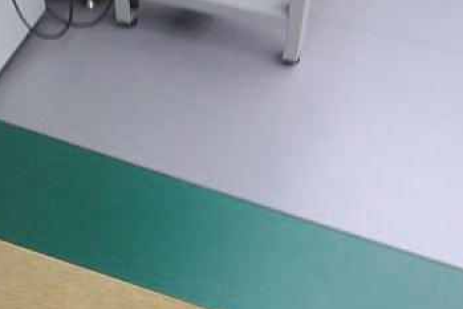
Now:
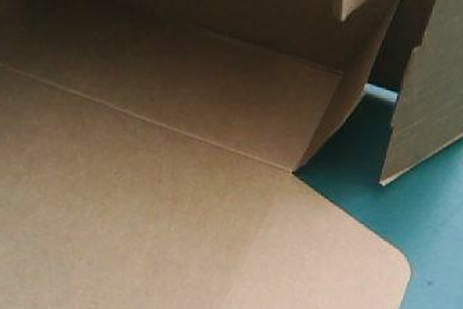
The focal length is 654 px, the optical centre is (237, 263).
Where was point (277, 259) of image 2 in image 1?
out of view
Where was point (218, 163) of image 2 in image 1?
out of view
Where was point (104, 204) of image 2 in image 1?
out of view
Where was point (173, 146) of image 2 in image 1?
out of view
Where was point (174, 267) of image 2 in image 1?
out of view
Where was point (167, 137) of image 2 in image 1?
out of view
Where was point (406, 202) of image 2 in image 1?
out of view
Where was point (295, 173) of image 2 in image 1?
out of view
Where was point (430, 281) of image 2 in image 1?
out of view
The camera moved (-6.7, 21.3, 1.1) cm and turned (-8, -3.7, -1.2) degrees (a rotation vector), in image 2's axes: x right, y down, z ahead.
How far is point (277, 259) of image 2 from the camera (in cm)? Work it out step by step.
Same point in image 1: out of view, so can't triangulate
Depth: about 41.5 cm
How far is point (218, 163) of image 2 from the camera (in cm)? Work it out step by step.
Same point in image 1: out of view, so can't triangulate
Depth: about 45.2 cm
